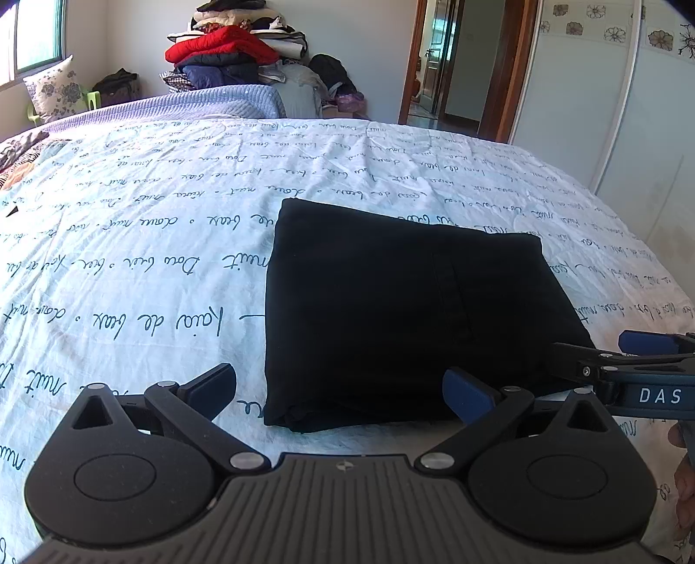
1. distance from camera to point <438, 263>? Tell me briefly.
Approximately 244 mm.
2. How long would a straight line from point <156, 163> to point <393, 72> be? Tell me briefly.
Best guess: 2346 mm.
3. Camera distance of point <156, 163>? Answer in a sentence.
It's roughly 422 mm from the lens.
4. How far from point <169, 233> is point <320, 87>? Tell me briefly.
Roughly 2014 mm in a straight line.
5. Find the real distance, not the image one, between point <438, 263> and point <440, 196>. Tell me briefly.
Looks like 189 mm.
